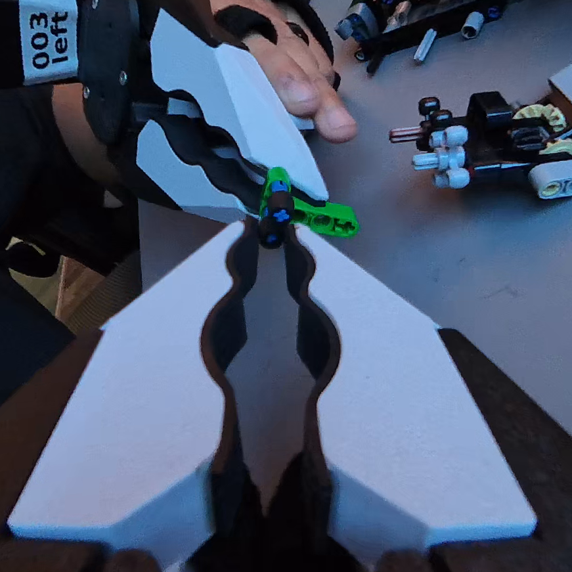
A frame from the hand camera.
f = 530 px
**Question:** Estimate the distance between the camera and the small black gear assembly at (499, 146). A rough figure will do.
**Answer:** 7 inches

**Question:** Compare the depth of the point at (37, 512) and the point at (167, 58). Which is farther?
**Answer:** the point at (167, 58)

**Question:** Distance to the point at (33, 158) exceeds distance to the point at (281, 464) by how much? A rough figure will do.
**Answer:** 9 inches

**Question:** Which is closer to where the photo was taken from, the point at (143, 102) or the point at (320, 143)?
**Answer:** the point at (143, 102)

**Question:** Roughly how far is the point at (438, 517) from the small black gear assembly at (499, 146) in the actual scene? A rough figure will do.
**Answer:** 5 inches

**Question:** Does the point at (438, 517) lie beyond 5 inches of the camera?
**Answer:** nope

